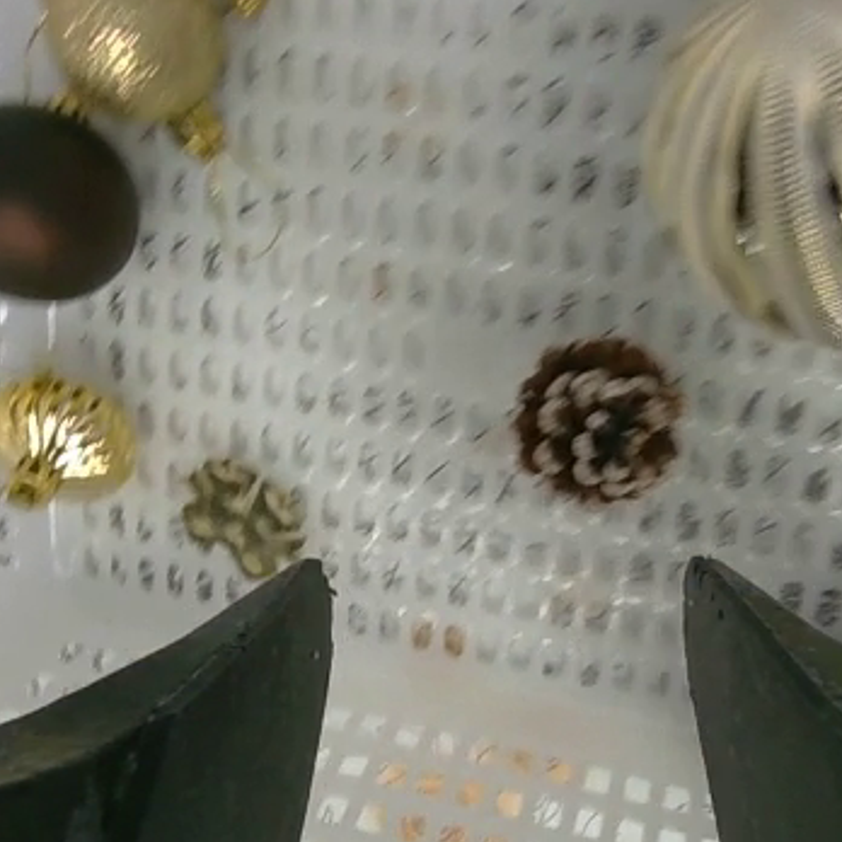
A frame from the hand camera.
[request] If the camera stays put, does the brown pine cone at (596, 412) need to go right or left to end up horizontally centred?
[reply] left
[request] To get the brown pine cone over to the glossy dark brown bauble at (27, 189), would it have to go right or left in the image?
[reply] left
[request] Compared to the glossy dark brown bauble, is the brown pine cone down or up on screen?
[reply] down
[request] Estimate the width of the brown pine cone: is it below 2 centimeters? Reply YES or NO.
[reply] NO
